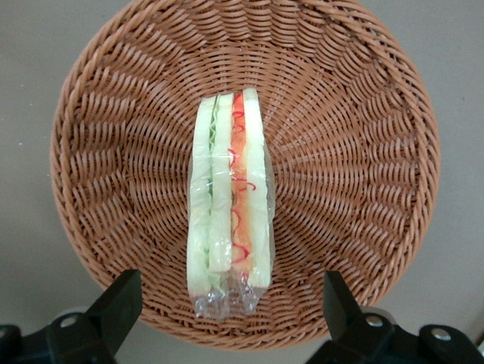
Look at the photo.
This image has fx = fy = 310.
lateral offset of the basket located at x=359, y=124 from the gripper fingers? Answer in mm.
right: 101mm
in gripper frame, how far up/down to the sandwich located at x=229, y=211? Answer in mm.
up: 27mm
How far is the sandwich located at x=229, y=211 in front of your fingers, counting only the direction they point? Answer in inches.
1.0in
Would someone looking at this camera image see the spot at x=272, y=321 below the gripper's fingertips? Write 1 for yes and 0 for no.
1
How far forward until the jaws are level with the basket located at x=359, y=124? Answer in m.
0.117m
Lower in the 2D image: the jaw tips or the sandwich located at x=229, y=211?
the jaw tips
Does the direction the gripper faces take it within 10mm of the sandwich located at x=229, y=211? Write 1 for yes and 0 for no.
0
